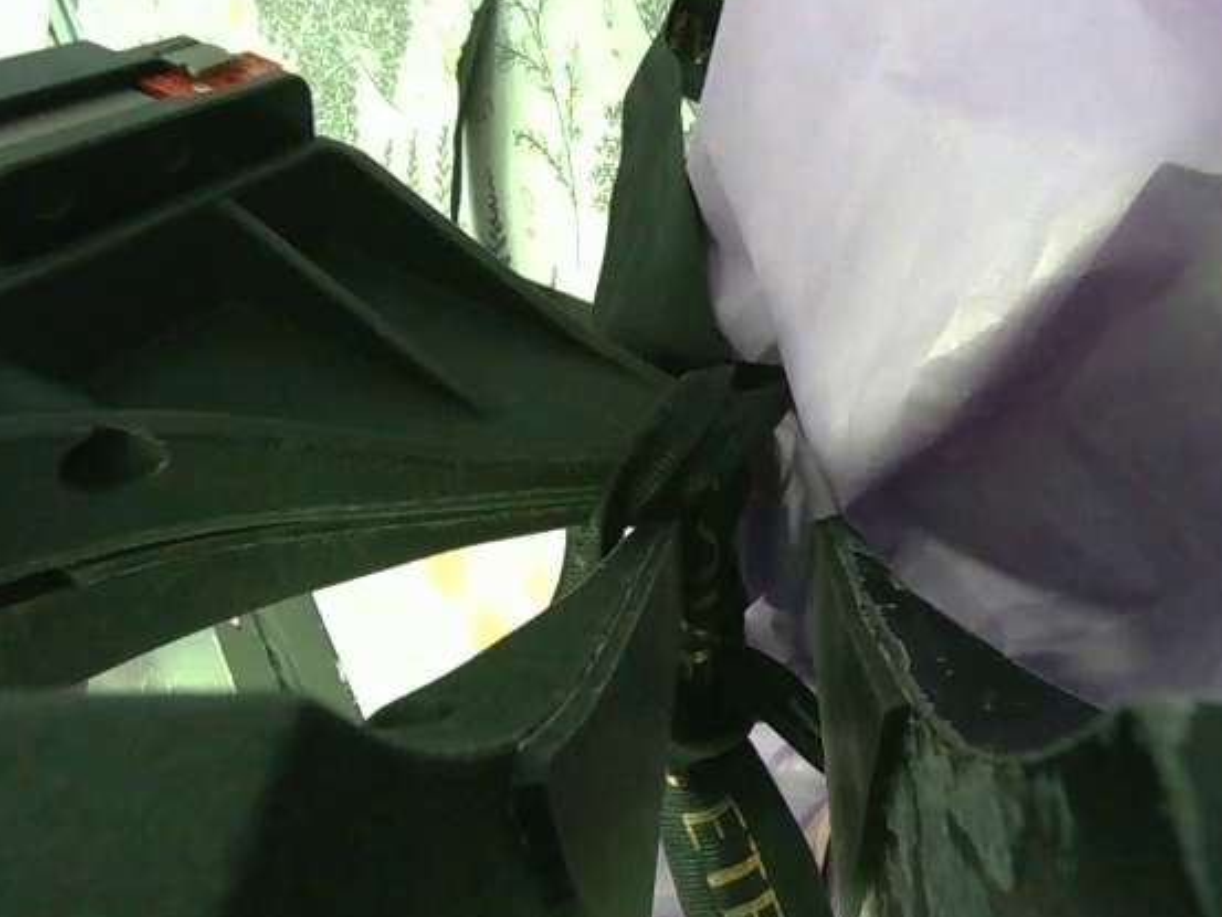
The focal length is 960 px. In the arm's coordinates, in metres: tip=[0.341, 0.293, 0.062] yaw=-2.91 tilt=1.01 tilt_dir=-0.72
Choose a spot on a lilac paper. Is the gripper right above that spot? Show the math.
Lilac paper: at (1187, 153)
Going straight down, the gripper lands at: (775, 522)
Error right in the picture ≈ 0.069 m
Error up in the picture ≈ 0.049 m
Picture right, in the arm's axes = (cos(yaw), sin(yaw)) = (cos(-2.91), sin(-2.91)) = (-0.973, -0.230)
Picture up, in the arm's axes = (-sin(yaw), cos(yaw)) = (0.230, -0.973)
Move = error right · picture right + error up · picture up = 0.069 · (-0.973, -0.230) + 0.049 · (0.230, -0.973) = (-0.056, -0.064) m
New position = tip + move = (0.341, 0.293) + (-0.056, -0.064) = (0.285, 0.229) m
Distance to move = √((-0.056)² + (-0.064)²) = 0.085 m
Lined up (within 0.02 m)? 0.085 ≥ 0.02, so no
